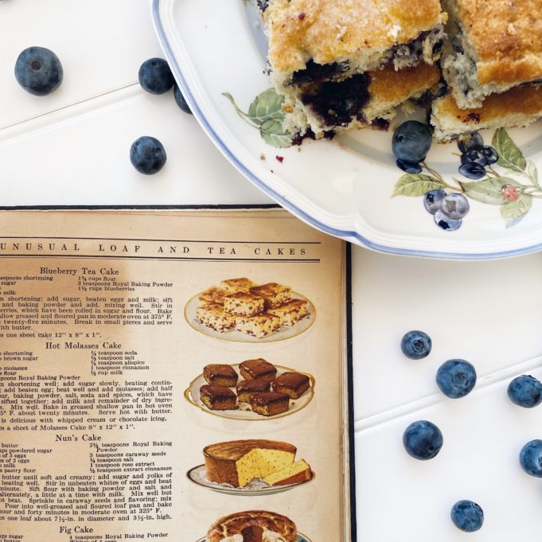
How far back from the lens is the blueberry @ x=38, y=71? Say it as you would aloud. Twelve inches.
how about the slice of blueberry cake @ x=358, y=98, is it farther than 27 inches from the camera No.
Work out how far the spot at pixel x=282, y=32 is from the camera's viewpoint. Say it as you would aloud. Eleven inches.
Report the depth value at the spot at pixel x=113, y=388. Say it as you would aloud. Twelve inches.
